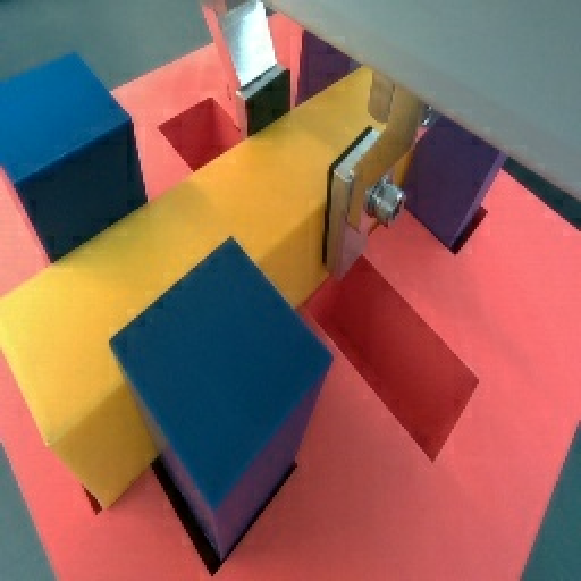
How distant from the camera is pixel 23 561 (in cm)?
13.7

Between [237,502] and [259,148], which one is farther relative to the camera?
[259,148]

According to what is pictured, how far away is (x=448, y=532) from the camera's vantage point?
0.353 feet

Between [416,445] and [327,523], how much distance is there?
37 mm

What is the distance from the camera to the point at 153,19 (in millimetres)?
317

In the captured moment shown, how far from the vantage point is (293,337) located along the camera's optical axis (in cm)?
6.9

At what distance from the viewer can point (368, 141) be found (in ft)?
0.374

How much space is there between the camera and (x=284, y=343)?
6.9 cm

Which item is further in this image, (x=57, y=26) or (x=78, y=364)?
(x=57, y=26)

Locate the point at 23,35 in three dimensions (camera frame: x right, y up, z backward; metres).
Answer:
(-0.211, 0.155, -0.285)

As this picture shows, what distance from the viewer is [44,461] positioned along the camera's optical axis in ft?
0.333

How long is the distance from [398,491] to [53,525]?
0.100 meters

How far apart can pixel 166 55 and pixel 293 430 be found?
0.296 meters

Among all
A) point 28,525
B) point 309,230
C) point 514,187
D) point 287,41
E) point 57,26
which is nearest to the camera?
point 309,230

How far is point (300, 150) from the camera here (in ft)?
0.421

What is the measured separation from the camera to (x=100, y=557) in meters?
0.094

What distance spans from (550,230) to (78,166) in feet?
0.661

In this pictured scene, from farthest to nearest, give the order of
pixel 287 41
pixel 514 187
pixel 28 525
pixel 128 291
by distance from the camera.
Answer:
pixel 287 41 > pixel 514 187 > pixel 28 525 > pixel 128 291

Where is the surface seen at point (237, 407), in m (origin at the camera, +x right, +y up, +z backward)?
(-0.008, -0.016, -0.063)

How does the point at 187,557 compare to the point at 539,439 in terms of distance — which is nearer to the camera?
the point at 187,557

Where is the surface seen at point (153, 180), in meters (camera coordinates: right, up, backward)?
(-0.059, 0.037, -0.158)

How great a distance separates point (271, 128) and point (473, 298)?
0.099 metres

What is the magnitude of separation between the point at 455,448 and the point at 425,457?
0.011 metres
